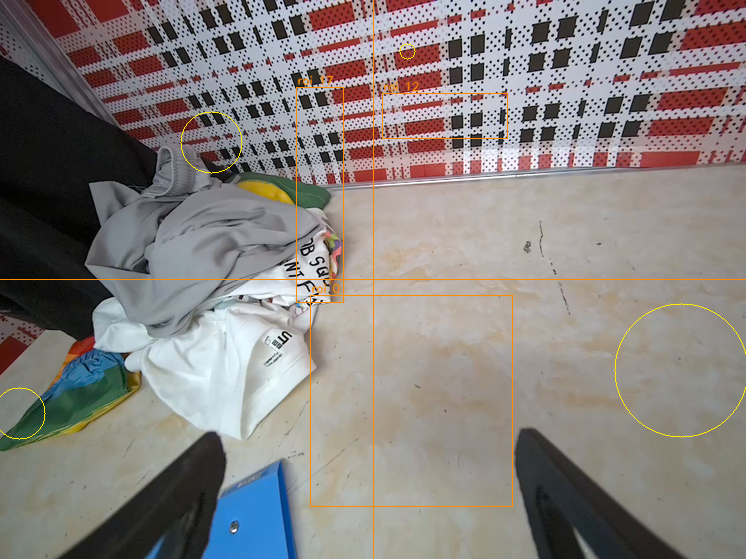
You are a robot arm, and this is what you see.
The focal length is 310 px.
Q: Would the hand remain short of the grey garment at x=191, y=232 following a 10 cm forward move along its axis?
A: Yep.
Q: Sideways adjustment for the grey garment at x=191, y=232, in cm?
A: 19.9 cm to the left.
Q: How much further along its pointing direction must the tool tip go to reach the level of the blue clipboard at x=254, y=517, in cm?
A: About 8.4 cm.
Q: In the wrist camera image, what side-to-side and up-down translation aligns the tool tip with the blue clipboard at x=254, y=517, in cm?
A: 9.5 cm to the left and 19.7 cm down.
